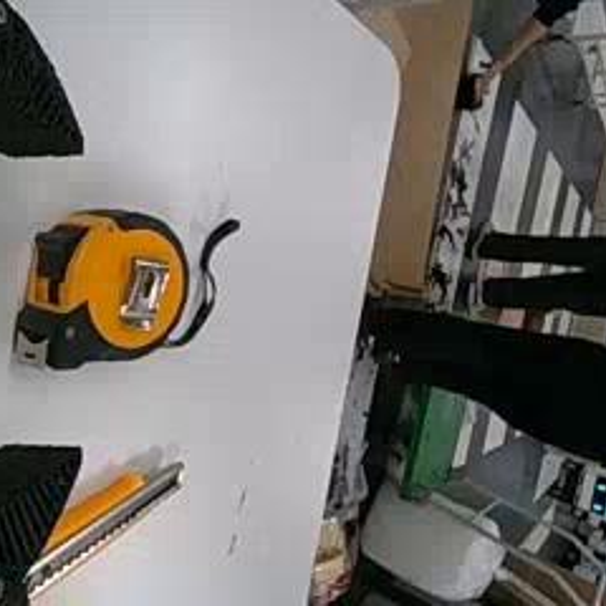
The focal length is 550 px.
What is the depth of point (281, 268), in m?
0.421
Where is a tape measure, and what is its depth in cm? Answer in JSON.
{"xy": [112, 271], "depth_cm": 25.5}
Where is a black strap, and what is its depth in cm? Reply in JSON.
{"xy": [231, 225], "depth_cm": 34.3}
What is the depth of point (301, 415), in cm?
48.1
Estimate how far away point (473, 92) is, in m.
2.398
